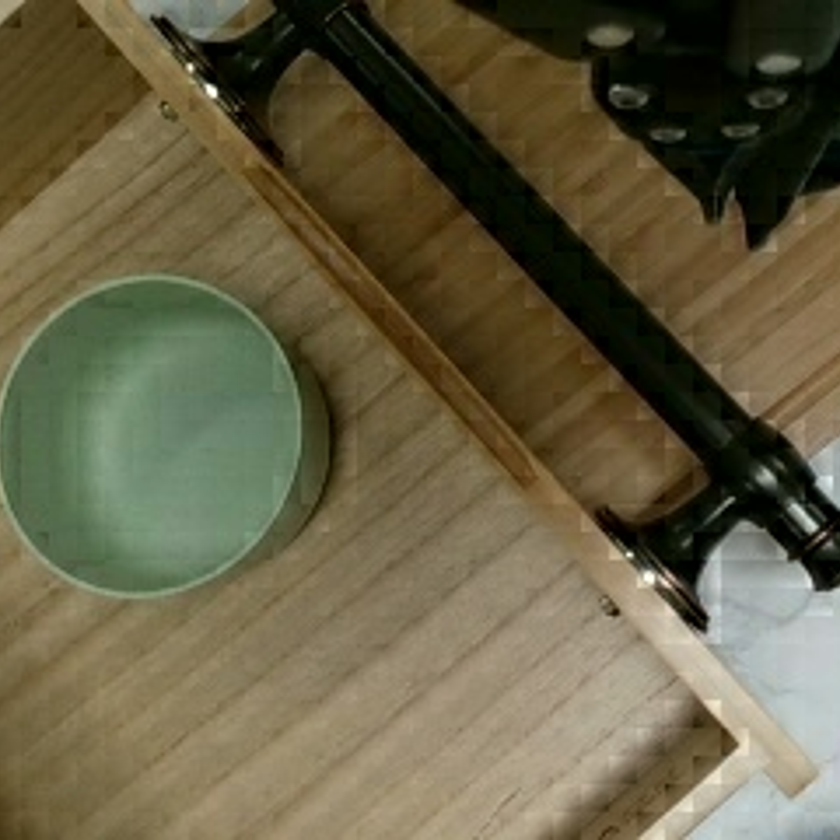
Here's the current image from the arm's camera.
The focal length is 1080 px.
1. Can the hand, opened 20 cm, get around the green bowl? (Y/N)
Y
2. What distance is the green bowl from the camera at?
42.6 cm
